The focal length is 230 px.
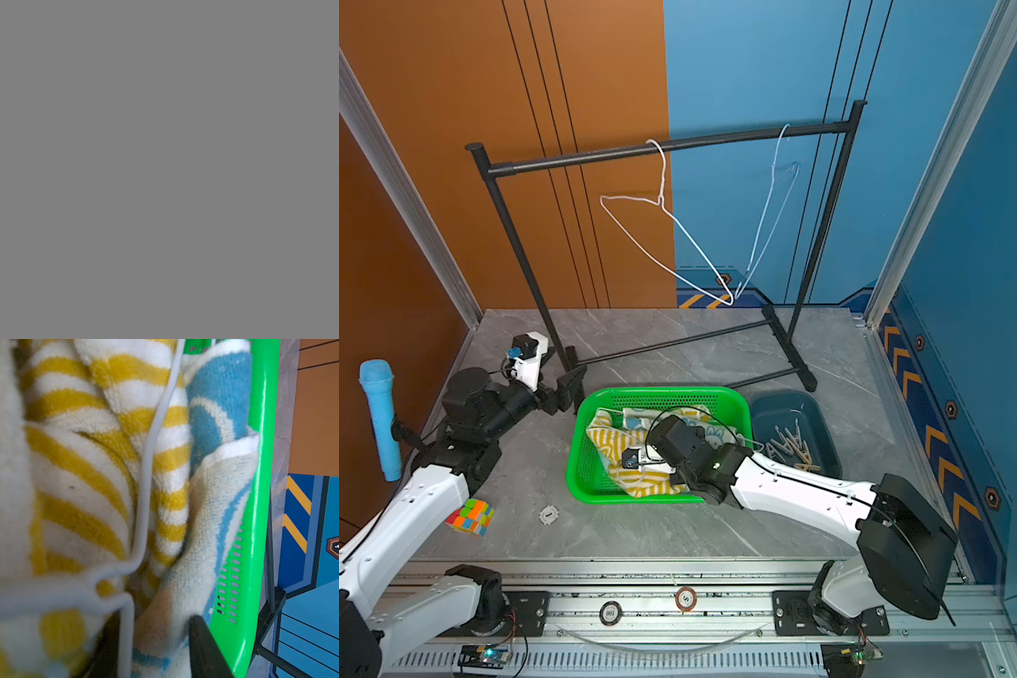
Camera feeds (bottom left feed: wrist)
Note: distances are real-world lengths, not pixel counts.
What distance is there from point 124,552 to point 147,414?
0.05 m

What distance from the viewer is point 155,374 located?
0.08 meters

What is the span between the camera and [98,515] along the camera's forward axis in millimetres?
73

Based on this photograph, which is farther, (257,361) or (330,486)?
(330,486)

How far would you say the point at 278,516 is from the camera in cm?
53.1

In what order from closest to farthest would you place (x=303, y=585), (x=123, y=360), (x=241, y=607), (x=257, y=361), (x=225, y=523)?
(x=123, y=360), (x=225, y=523), (x=257, y=361), (x=241, y=607), (x=303, y=585)

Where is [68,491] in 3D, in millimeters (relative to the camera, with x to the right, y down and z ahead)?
(-29, -5, 67)

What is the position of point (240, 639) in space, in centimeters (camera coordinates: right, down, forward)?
(6.9, 11.8, 23.6)

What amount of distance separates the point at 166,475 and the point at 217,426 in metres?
0.03

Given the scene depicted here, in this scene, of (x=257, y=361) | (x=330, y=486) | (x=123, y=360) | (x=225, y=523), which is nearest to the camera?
(x=123, y=360)

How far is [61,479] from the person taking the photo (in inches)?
2.59

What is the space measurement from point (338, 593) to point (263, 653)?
0.20 m

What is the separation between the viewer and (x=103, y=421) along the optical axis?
7.8cm

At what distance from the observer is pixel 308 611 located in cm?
56.6

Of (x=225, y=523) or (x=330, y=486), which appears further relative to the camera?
(x=330, y=486)

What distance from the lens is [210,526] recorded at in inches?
3.66

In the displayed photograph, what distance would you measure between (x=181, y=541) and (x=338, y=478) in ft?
1.65

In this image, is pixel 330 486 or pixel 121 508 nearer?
pixel 121 508

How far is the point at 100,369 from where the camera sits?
0.234ft

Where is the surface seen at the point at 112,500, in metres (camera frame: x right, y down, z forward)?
(-0.019, -0.003, 0.078)

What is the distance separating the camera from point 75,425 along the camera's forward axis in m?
0.08

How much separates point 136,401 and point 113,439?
1.4 centimetres

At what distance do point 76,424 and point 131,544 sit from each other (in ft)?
0.15
